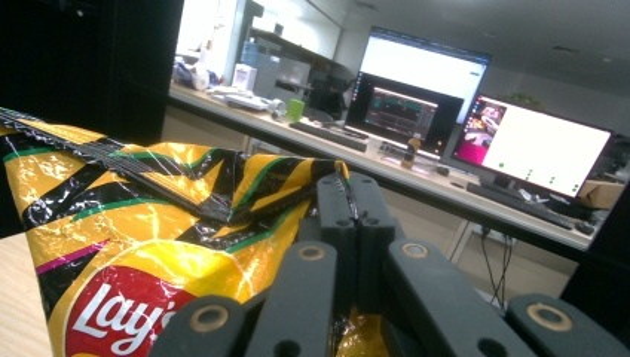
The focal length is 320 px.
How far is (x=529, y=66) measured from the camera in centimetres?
368.5

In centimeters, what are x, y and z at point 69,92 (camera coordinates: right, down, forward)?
(-97.4, -34.2, 127.2)

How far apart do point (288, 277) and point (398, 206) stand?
1559 mm

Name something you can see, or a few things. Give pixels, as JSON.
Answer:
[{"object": "chip bag", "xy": [147, 238]}]

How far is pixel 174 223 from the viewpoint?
0.146 m

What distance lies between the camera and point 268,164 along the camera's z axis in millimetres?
166

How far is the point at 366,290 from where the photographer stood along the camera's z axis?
8.1cm

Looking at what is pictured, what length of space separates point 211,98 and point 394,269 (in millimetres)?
1873

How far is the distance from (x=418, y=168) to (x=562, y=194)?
0.724 m

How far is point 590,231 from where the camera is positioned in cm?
133.5

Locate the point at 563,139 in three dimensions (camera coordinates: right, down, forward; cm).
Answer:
(118.3, -19.0, 152.4)

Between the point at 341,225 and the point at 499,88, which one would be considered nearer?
the point at 341,225

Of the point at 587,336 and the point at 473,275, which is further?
the point at 473,275

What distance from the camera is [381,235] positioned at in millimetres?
80

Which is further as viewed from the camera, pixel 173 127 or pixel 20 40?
pixel 173 127

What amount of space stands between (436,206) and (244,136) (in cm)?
110.1

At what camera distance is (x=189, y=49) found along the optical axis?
2.097m

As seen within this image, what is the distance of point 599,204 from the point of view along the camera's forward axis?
4.931ft
